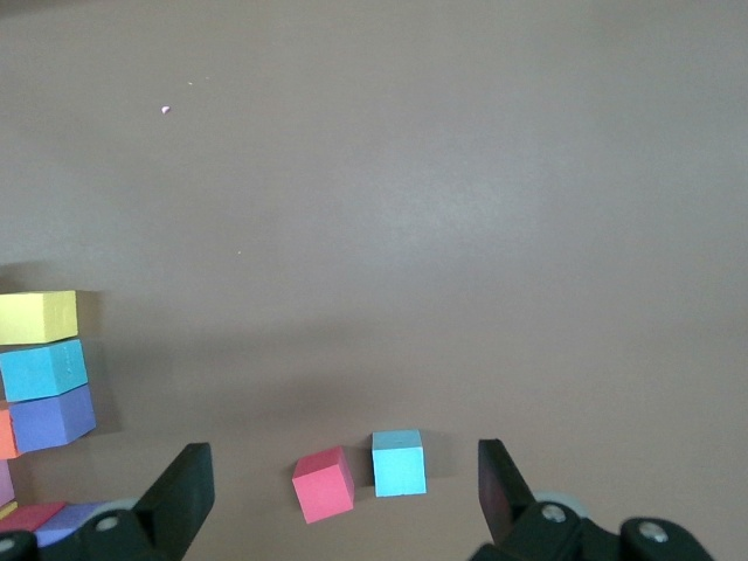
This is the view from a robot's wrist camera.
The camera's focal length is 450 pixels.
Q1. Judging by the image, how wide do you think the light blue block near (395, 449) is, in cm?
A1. 5.9

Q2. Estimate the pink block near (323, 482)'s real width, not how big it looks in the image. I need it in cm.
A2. 6.7

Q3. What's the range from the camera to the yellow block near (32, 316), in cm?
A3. 52.0

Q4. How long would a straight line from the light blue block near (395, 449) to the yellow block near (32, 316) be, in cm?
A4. 45.4

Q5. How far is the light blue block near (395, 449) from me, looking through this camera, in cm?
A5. 54.6

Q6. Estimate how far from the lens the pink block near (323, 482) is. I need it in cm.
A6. 54.3

